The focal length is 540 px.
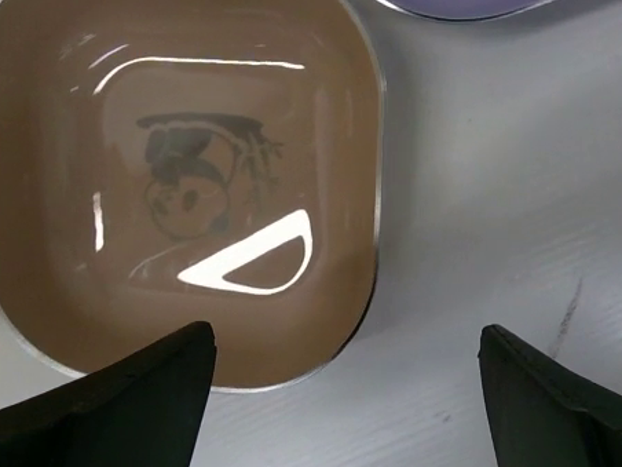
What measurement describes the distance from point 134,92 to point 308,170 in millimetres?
76

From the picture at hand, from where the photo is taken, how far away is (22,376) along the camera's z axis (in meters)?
0.24

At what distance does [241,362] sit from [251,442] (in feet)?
0.14

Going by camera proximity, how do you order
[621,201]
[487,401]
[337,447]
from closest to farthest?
1. [487,401]
2. [621,201]
3. [337,447]

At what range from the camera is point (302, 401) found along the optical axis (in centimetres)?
21.9

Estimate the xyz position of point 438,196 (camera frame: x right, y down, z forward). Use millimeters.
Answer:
(48, -14, 201)

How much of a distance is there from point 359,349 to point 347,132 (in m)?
0.08

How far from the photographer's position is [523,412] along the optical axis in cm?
10.3

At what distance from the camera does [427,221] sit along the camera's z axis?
203 mm

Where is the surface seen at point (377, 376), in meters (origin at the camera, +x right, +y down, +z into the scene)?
(0.027, 0.057, 0.211)

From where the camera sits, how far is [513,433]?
4.33 inches

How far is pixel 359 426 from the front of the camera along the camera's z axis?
214mm

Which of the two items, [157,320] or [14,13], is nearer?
[14,13]

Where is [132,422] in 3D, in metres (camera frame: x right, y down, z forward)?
(-0.033, 0.035, 0.101)

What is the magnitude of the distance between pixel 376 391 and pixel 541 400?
12.5 cm

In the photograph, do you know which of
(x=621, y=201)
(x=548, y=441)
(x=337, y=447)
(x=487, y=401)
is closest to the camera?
(x=548, y=441)

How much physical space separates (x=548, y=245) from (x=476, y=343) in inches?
1.81

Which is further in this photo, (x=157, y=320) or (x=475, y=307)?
(x=157, y=320)

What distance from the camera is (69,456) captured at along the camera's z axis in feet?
0.26

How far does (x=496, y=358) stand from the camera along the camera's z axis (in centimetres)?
12.7

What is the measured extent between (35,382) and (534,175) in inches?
8.87

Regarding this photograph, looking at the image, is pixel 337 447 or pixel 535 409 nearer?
pixel 535 409

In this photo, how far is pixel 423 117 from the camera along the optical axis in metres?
0.20
